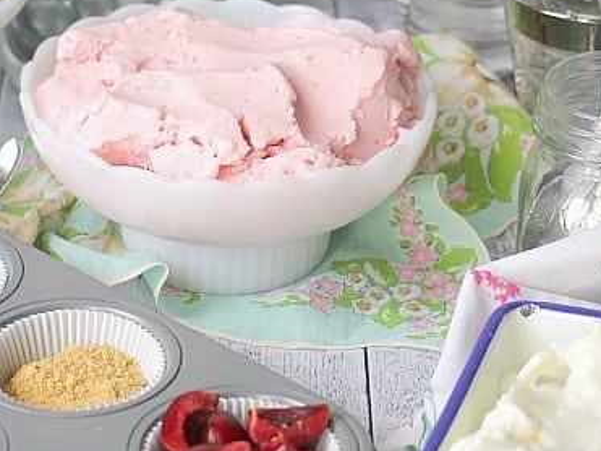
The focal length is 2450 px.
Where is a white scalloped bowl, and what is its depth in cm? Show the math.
Position in the image: (217, 208)
Edges: (42, 159), (392, 192)
Apparent span = √((392 - 42)² + (192 - 159)²) = 352 px
Actual span ≈ 14.2 cm
Depth = focal length · actual span / apparent span = 2450 · 14.2 / 352 = 98.8 cm
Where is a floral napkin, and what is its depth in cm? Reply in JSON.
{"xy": [362, 258], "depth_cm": 104.3}
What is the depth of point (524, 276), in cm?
96.1
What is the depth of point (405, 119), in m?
1.025
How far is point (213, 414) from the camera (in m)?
0.884
